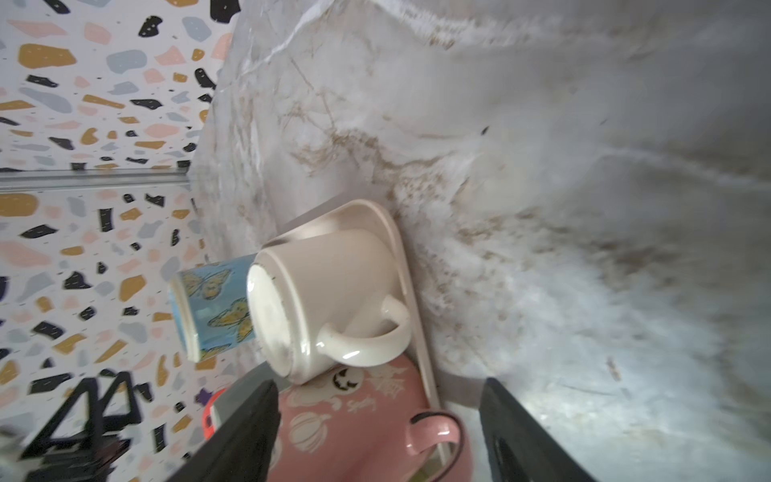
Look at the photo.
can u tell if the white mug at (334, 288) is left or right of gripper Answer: Easy: left.
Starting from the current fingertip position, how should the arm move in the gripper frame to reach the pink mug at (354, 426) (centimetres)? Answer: 1.5 cm to the left, 7.0 cm down and 3.0 cm forward from the fingertips.
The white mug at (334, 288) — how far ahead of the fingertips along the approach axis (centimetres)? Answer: Around 7.0 cm forward.
